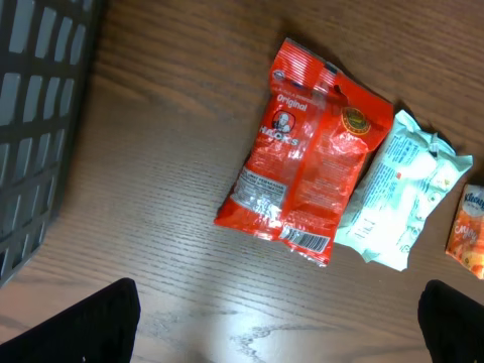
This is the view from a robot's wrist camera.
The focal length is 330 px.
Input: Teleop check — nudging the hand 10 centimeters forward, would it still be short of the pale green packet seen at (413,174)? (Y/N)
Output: Y
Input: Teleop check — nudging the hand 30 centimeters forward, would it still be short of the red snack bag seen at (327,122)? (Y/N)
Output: N
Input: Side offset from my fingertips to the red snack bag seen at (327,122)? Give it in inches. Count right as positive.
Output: 1.6
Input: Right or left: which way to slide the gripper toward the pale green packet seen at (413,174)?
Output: right
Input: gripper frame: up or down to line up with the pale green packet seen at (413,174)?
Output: down
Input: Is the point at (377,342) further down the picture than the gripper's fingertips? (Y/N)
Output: Y
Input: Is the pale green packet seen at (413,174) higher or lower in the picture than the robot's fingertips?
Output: higher
